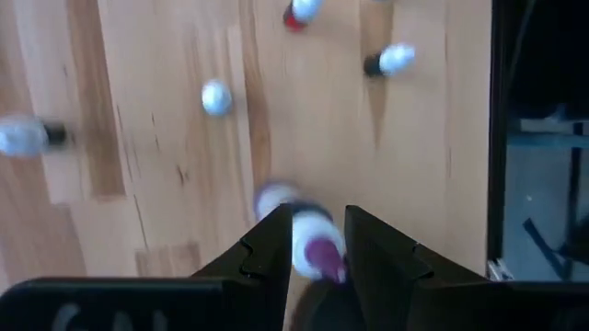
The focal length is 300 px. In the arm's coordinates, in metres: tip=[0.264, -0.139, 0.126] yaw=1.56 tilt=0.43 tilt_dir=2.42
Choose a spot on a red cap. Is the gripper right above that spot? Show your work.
Red cap: pixel (322, 254)
Where the gripper would land: (264, 190)
Offset right in the picture ≈ 0.007 m
Offset up in the picture ≈ -0.020 m
Picture right, in the arm's axes = (cos(yaw), sin(yaw)) = (cos(1.56), sin(1.56)) = (0.011, 1.000)
Picture up, in the arm's axes = (-sin(yaw), cos(yaw)) = (-1.000, 0.011)
Move = offset right * picture right + offset up * picture up = 0.007 * (0.011, 1.000) + (-0.020) * (-1.000, 0.011) = (0.020, 0.007) m
New position = tip + move = (0.264, -0.139) + (0.020, 0.007) = (0.284, -0.132) m
Length of the move = sqrt(0.020^2 + 0.007^2) = 0.021 m
Lined up (within 0.02 m)? 0.021 >= 0.02, so no
